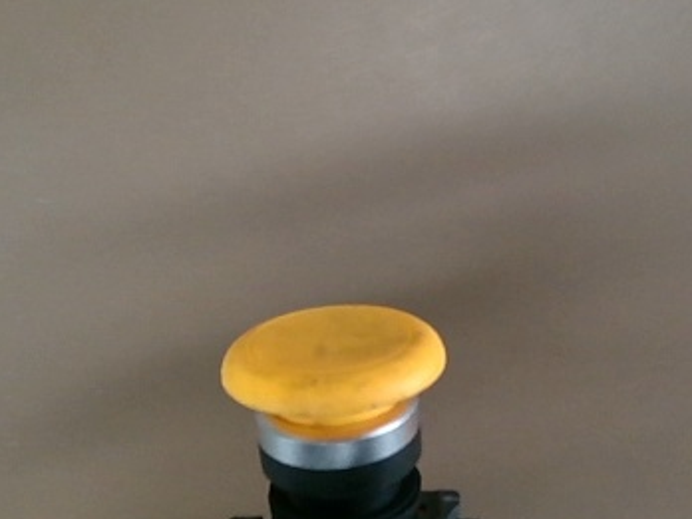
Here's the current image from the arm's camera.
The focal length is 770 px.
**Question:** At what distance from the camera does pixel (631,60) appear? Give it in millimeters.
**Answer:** Pixel (631,60) sits about 404 millimeters away.

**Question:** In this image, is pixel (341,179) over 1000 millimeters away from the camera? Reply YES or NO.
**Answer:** NO

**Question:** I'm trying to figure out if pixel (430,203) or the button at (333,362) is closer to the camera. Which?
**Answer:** The button at (333,362) is closer to the camera.

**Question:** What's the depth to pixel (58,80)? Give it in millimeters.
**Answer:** That's 454 millimeters.

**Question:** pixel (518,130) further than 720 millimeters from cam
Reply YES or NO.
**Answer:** NO

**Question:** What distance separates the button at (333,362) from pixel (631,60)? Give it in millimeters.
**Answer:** Close to 335 millimeters.

